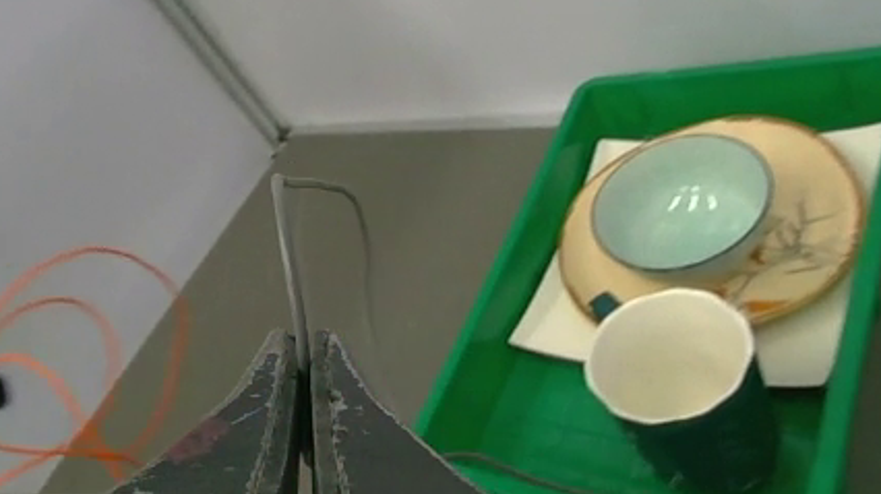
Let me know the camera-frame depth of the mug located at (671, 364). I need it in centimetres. approximately 41.4 centimetres
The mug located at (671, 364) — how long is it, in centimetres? approximately 11.3 centimetres
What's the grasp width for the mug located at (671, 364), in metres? approximately 0.073 metres
